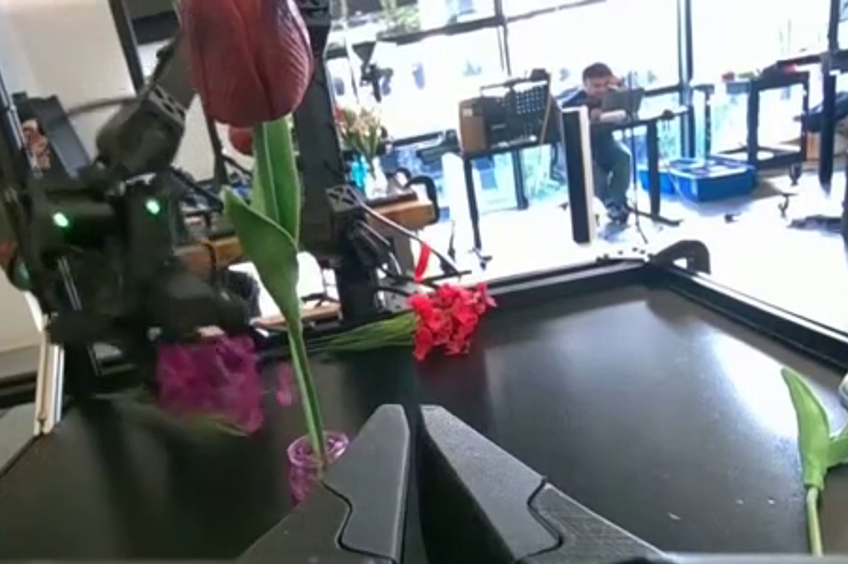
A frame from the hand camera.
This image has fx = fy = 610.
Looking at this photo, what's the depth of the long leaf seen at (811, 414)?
The long leaf seen at (811, 414) has a depth from the camera of 15.4 inches.
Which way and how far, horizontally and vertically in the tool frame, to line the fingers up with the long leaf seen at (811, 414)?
The in-plane displacement from the gripper axis to the long leaf seen at (811, 414) amounts to 11.0 inches to the right and 5.1 inches down.
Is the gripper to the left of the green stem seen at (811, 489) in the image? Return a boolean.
true
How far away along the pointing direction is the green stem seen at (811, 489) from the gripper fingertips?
Only counting the approach direction, the green stem seen at (811, 489) is forward of the fingertip plane by 8.3 inches.
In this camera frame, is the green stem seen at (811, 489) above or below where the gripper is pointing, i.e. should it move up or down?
The gripper, to aim squarely at the green stem seen at (811, 489), must move in the image down.
